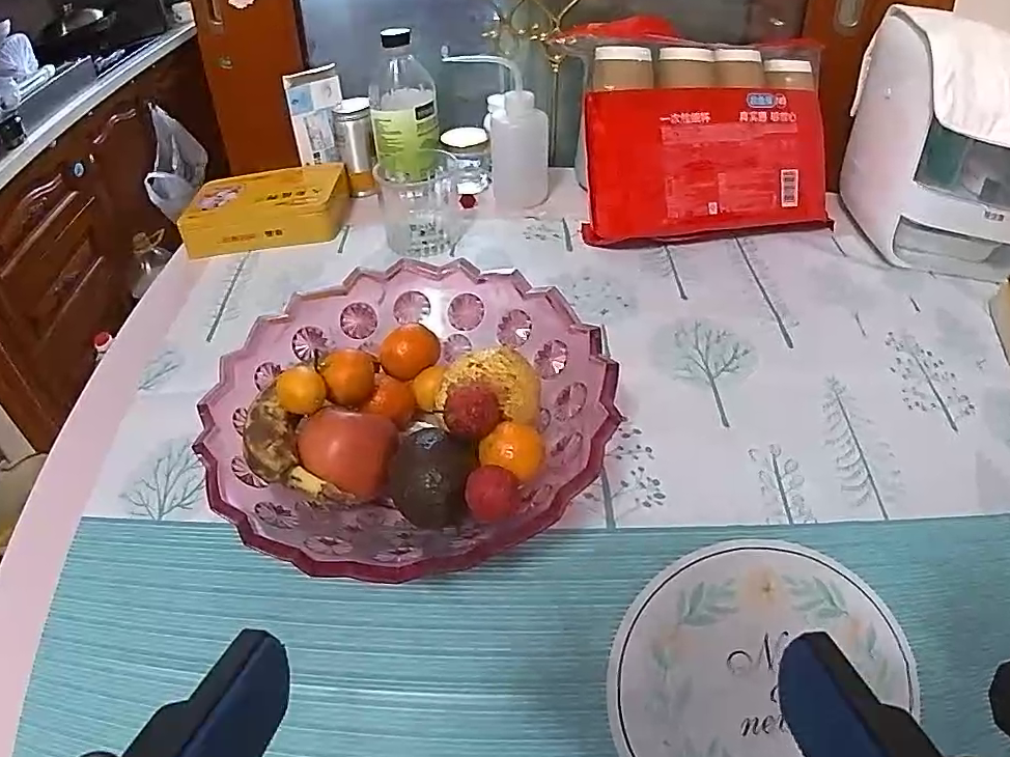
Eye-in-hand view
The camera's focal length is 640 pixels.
Query: Which is nearer to the camera, would you say: the dark avocado seen at 428,474 or the red package?
Result: the dark avocado
Query: width of the dark avocado seen at 428,474? Answer in centimetres.
Result: about 4.7 cm
Query: Could you tell me how far apart the dark avocado seen at 428,474 and the red package seen at 676,160 really are? Answer in centimetres.
Result: about 40.6 cm
